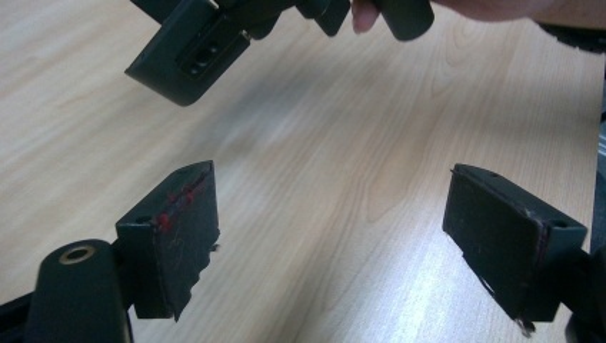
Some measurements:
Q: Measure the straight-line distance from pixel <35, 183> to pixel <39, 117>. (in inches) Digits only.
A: 2.2
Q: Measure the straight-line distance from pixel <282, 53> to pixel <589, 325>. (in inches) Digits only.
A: 10.0
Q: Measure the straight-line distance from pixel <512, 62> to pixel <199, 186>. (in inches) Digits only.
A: 12.3
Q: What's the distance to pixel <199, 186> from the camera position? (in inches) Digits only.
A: 3.2
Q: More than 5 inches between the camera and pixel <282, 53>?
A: Yes.
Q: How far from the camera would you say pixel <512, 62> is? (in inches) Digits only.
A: 11.1
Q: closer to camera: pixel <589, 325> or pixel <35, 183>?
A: pixel <589, 325>
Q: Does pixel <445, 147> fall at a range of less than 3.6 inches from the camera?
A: No.
